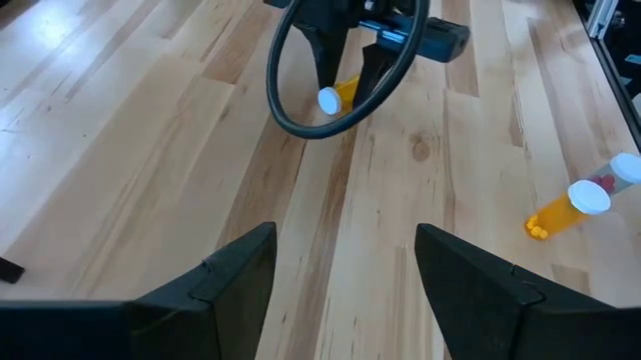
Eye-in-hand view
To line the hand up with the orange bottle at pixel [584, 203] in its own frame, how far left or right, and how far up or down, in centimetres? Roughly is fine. Right by 18 centimetres, down by 4 centimetres
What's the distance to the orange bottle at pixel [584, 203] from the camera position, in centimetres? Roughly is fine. 24 centimetres
